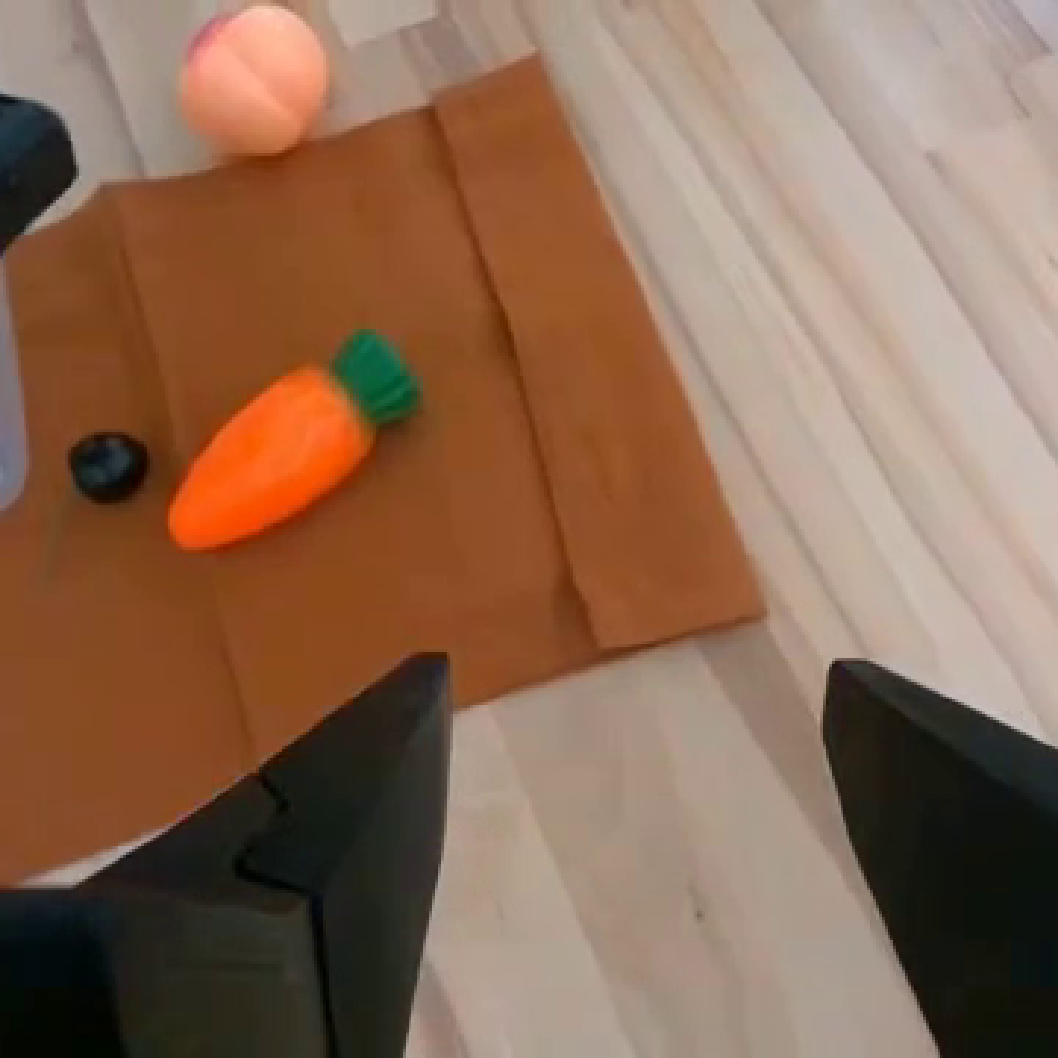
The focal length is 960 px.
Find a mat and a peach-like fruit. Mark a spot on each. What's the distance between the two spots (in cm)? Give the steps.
Mat: pixel (398, 351), depth ≈ 34.3 cm
Peach-like fruit: pixel (254, 72), depth ≈ 33.5 cm
Offset across the image ≈ 11.0 cm
Depth offset = 34.3 - 33.5 = 0.8 cm
Straight-line distance = √(offset across the image² + depth offset²) = √(11.0² + 0.8²) = 11.0 cm
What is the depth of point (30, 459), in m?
0.335
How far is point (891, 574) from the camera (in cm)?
31.5
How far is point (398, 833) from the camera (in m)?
0.079
